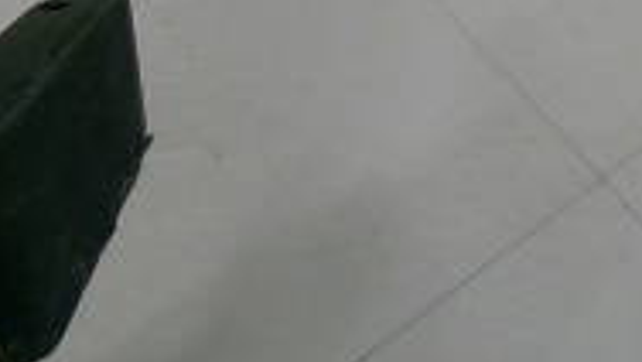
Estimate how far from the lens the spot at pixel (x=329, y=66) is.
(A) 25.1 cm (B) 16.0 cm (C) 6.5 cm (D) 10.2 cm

B

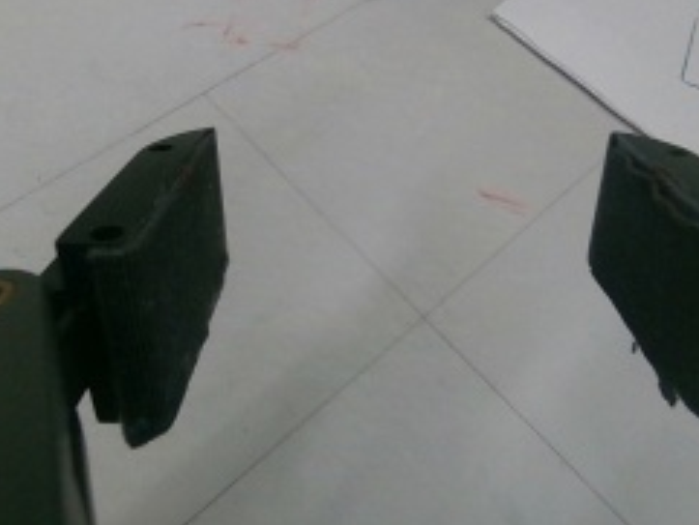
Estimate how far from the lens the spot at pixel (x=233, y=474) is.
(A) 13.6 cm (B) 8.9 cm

A

